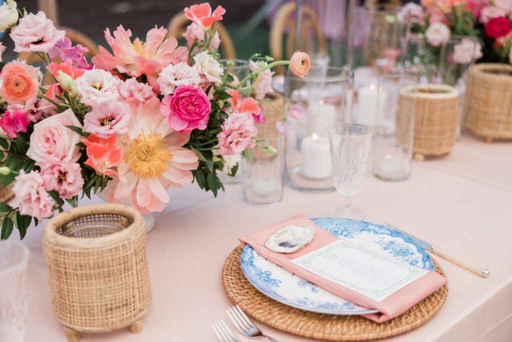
Determine whether the glass votive holder at [314, 123] is wider than 0.3 meters.
=> No
Given the blue and white patterned plate at [315, 294] and the glass votive holder at [314, 123], return the one closer to the camera. Answer in a sentence.
=> Out of the blue and white patterned plate at [315, 294] and the glass votive holder at [314, 123], closest to the camera is the blue and white patterned plate.
Can the hand, opened 0.07 meters, get around the woven basket candle holder at [434, 120]?
=> No
Which is farther from the spot the photo was taken from, the pink cloth napkin at [345, 293] or the woven basket candle holder at [434, 120]? Answer in a sentence.
=> Out of the pink cloth napkin at [345, 293] and the woven basket candle holder at [434, 120], the one further from the camera is the woven basket candle holder.
What's the camera's distance to the dinner knife at [443, 253], in meters? Roughly is fine. Answer in a sentence.
=> In this image, the depth of the dinner knife at [443, 253] is roughly 1.2 meters.
